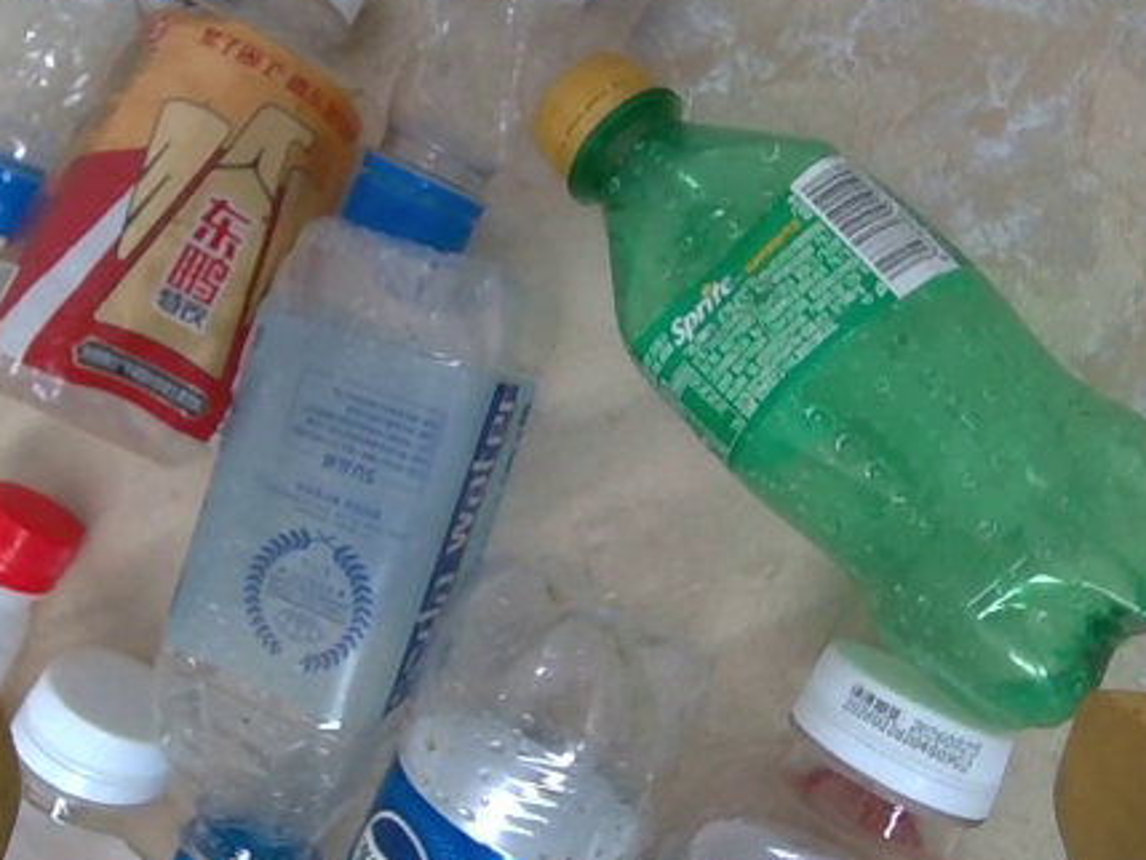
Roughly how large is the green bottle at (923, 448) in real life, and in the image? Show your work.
Real size ≈ 15.3 cm
Edges: (541, 109), (1132, 634)
Size in pixels = √((1132 − 541)² + (634 − 109)²) = 791 px
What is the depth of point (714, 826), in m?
0.205
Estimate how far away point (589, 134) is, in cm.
22.9
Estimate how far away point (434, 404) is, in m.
0.213
